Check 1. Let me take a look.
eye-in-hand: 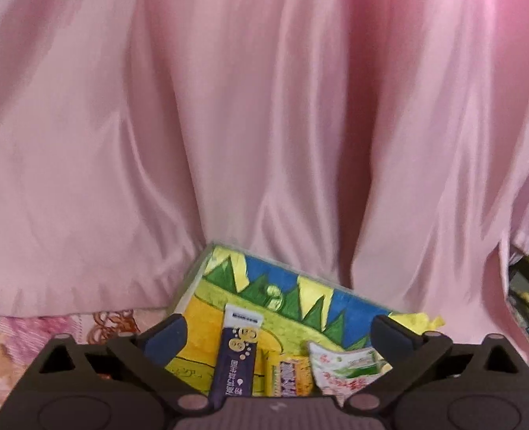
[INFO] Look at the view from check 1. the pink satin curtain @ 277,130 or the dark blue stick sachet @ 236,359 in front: The dark blue stick sachet.
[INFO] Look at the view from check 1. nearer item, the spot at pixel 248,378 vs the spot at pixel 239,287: The spot at pixel 248,378.
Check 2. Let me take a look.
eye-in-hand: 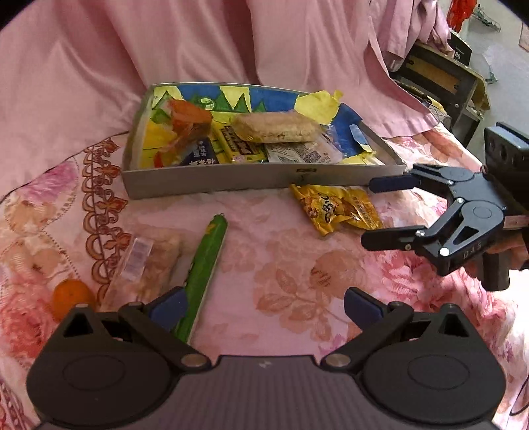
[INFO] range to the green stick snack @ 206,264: 175 mm.
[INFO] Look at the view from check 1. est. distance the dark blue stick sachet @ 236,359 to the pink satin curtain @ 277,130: 254 mm.
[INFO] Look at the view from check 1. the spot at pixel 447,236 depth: 392 mm.
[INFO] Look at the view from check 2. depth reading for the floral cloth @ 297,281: 194 mm.
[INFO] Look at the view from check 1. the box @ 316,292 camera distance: 373 mm.
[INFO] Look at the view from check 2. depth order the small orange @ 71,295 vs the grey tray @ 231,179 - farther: The grey tray.
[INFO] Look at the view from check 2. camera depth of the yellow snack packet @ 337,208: 242 mm.
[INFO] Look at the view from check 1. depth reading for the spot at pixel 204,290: 327 mm.
